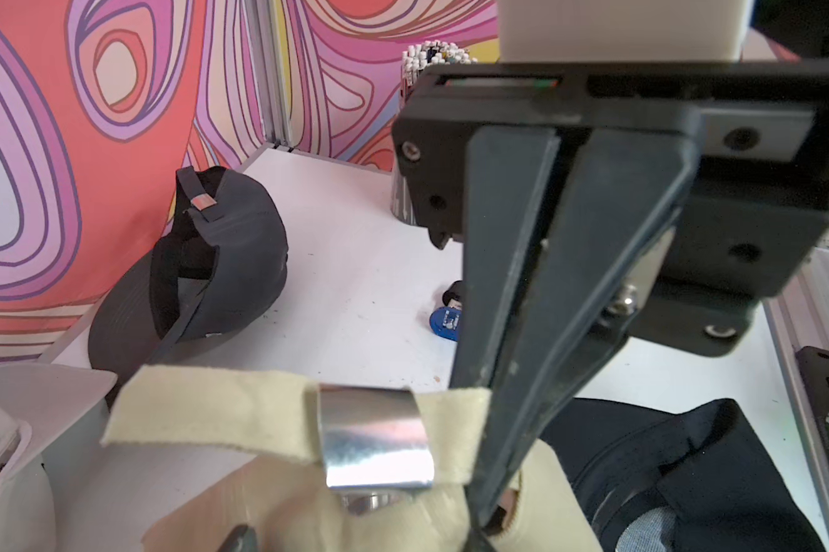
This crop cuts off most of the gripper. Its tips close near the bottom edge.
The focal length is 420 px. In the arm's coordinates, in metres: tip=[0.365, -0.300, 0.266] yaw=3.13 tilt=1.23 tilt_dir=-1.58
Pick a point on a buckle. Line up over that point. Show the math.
Buckle: pixel (373, 442)
Spot straight below the gripper: (352, 551)
Offset right in the image: about 0.004 m
Offset up in the image: about 0.008 m
Image right, in the arm's axes = (cos(yaw), sin(yaw)) = (cos(3.13), sin(3.13)) = (-1.000, 0.012)
Image up, in the arm's axes = (-sin(yaw), cos(yaw)) = (-0.012, -1.000)
Move = offset right * image right + offset up * image up = 0.004 * (-1.000, 0.012) + 0.008 * (-0.012, -1.000) = (-0.004, -0.008) m
Target = tip + move = (0.365, -0.300) + (-0.004, -0.008) = (0.361, -0.308) m
Distance to move = sqrt((-0.004)^2 + (-0.008)^2) = 0.009 m
Lined up to begin with (within 0.02 m)? 0.009 < 0.02, so yes
